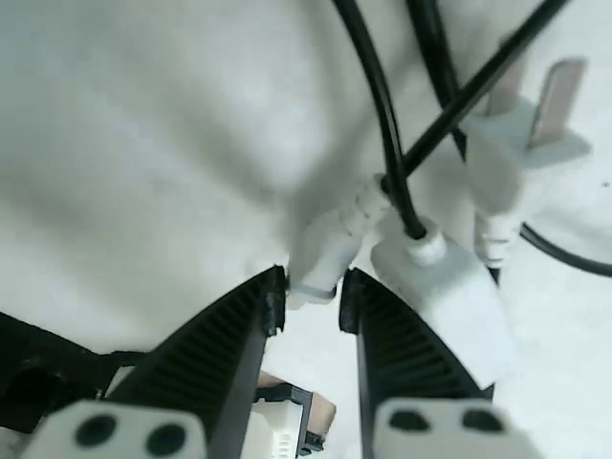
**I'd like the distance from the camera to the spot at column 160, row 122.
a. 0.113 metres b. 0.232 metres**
a

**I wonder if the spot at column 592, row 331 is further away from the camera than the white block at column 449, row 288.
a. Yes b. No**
a

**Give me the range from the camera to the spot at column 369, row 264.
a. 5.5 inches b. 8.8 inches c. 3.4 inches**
a

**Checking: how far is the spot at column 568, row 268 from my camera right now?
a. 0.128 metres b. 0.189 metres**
a

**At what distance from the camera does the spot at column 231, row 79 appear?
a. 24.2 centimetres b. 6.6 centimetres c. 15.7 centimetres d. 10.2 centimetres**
d

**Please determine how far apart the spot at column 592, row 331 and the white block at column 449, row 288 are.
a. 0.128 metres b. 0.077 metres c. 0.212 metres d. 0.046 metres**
b

